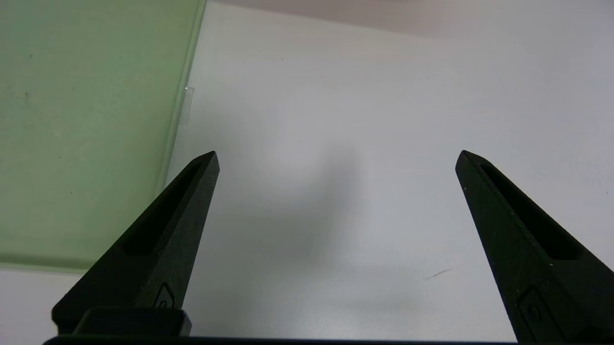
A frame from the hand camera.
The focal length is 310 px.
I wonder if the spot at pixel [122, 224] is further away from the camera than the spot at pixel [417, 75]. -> Nope
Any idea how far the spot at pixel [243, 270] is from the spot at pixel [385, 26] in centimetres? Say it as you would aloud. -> Twenty-four centimetres
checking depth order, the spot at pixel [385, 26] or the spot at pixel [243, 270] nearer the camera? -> The spot at pixel [243, 270]
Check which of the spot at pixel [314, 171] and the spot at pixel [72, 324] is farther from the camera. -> The spot at pixel [314, 171]
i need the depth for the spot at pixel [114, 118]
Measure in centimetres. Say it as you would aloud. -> Twenty-two centimetres
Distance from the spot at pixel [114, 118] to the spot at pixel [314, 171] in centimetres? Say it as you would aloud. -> Fifteen centimetres
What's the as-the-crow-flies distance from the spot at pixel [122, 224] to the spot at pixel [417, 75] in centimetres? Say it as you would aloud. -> Twenty-five centimetres
